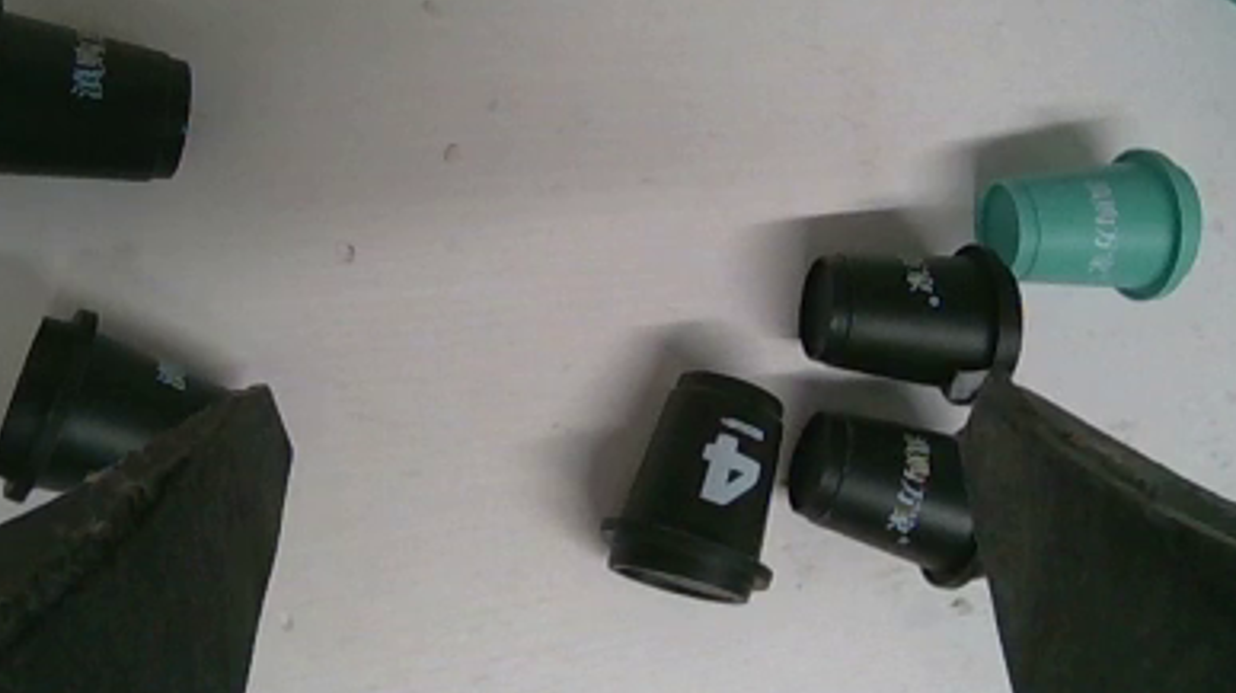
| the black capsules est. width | 2.9 cm |
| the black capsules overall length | 4.6 cm |
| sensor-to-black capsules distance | 26.1 cm |
